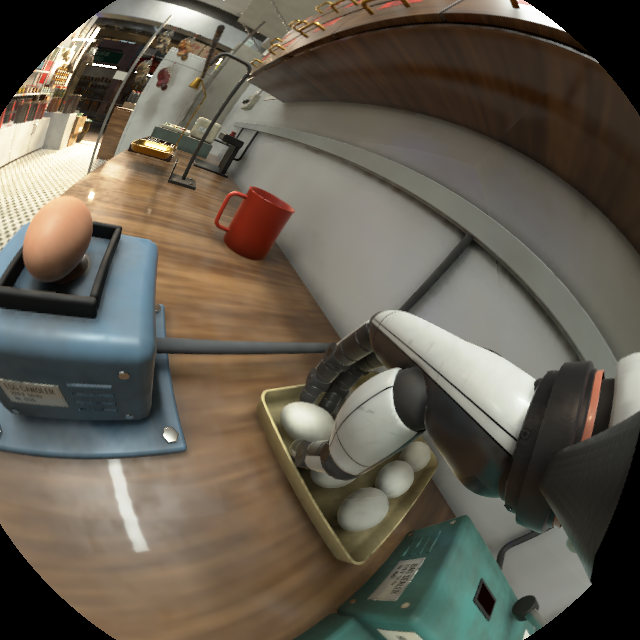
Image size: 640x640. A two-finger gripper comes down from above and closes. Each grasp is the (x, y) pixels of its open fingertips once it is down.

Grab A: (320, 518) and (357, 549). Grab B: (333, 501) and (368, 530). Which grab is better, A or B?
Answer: B

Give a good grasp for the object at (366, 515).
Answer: [[333, 490], [375, 527]]

